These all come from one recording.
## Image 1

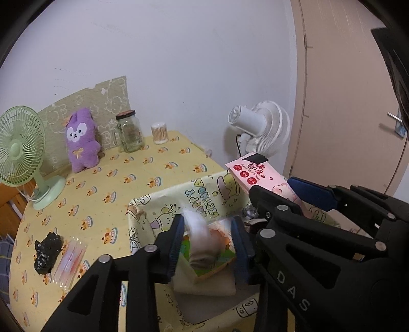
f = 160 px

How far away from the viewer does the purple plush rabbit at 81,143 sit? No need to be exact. 0.40 m
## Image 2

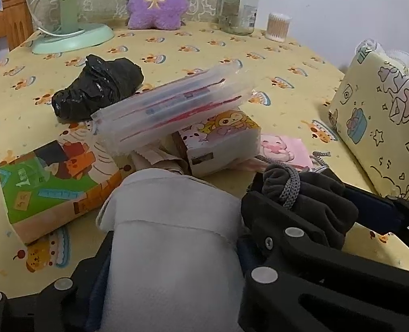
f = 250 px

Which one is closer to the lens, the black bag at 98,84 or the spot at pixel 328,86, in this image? The black bag at 98,84
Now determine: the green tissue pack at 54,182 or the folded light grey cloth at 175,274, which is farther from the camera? The green tissue pack
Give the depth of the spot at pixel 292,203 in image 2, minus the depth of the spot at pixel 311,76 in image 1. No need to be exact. -0.56 m
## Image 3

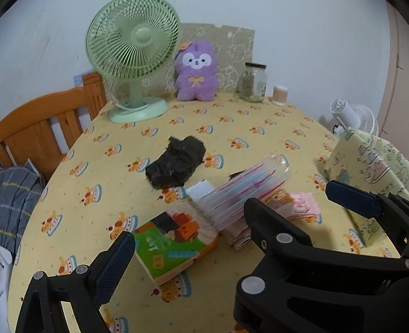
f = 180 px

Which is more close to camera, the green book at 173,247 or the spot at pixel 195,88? The green book at 173,247
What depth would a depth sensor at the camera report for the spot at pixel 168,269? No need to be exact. 0.12 m
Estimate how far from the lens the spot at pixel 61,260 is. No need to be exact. 0.12 m
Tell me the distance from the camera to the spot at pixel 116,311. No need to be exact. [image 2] 0.07 m
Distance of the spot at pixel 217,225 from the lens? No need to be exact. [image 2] 0.11 m
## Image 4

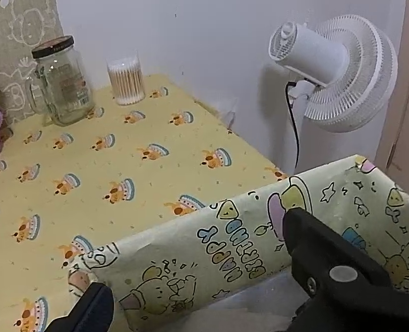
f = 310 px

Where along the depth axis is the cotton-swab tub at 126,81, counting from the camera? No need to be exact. 0.50 m
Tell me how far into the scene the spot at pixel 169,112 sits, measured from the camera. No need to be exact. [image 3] 0.44 m
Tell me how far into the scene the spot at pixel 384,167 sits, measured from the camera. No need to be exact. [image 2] 0.17 m
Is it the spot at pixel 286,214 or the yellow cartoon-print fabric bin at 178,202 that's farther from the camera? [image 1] The yellow cartoon-print fabric bin at 178,202
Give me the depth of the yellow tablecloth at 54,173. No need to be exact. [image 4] 0.38 m
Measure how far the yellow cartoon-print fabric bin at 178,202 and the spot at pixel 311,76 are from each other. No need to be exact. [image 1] 1.09 m
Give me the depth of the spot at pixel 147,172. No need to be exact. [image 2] 0.12 m
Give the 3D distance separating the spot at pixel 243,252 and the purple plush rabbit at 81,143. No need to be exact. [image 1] 0.56 m
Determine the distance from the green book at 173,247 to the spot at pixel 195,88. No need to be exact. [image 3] 0.48 m
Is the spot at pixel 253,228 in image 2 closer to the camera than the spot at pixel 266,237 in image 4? Yes
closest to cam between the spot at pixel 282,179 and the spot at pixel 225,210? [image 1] The spot at pixel 282,179
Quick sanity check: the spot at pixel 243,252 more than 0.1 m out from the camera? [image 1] No
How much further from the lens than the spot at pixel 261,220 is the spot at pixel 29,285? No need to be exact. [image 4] 0.06 m
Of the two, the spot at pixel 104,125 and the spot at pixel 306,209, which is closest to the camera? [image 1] The spot at pixel 306,209
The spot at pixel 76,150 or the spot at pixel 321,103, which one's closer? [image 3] The spot at pixel 76,150
